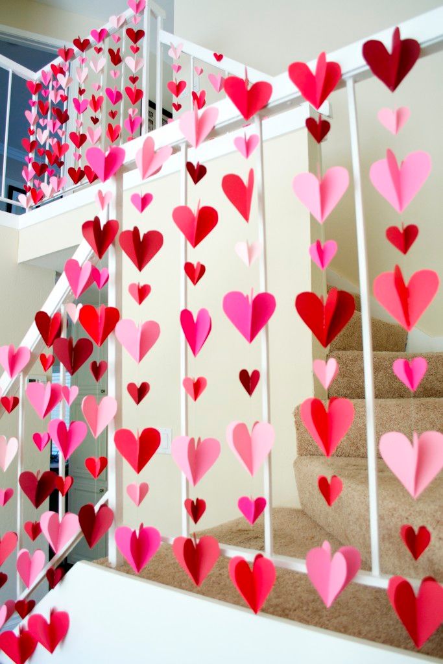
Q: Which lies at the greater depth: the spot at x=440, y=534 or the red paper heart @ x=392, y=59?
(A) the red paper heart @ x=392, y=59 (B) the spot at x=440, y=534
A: B
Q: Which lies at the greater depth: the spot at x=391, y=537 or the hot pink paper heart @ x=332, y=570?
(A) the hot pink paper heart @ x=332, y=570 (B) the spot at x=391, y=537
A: B
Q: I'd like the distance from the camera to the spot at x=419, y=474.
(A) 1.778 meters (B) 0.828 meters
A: B
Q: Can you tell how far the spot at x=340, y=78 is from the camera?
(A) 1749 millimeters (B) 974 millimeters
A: B
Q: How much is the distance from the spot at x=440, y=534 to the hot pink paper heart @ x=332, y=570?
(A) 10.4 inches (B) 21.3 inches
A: A
